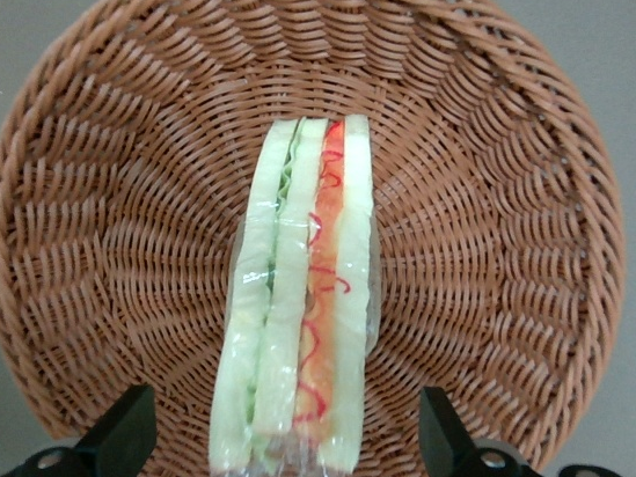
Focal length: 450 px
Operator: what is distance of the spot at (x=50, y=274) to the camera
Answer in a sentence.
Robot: From the lens, the spot at (x=50, y=274) is about 23.2 centimetres away.
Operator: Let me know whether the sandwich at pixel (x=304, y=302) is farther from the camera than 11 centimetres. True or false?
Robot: true
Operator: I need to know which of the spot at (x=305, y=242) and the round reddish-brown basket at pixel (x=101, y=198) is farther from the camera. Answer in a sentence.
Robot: Measured from the camera, the farther of the spot at (x=305, y=242) and the round reddish-brown basket at pixel (x=101, y=198) is the round reddish-brown basket at pixel (x=101, y=198).
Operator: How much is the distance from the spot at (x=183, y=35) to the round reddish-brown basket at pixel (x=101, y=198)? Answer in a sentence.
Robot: A string stretched from the spot at (x=183, y=35) to the round reddish-brown basket at pixel (x=101, y=198) would measure 10.0 centimetres.
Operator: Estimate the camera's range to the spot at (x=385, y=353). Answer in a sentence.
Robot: In this image, the depth of the spot at (x=385, y=353) is roughly 24.9 centimetres.
